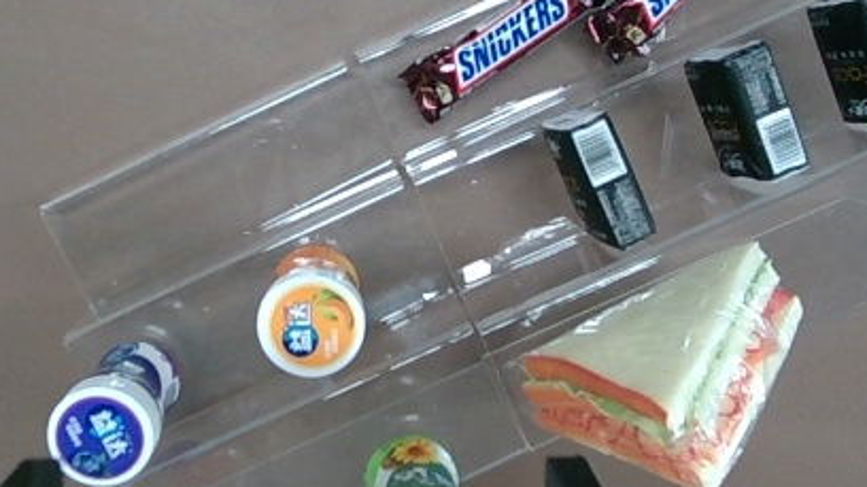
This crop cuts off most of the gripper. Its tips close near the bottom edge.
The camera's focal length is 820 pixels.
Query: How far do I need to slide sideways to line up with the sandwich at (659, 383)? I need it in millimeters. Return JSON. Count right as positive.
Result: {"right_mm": 135}
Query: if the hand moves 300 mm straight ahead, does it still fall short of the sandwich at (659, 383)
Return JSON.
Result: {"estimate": false}
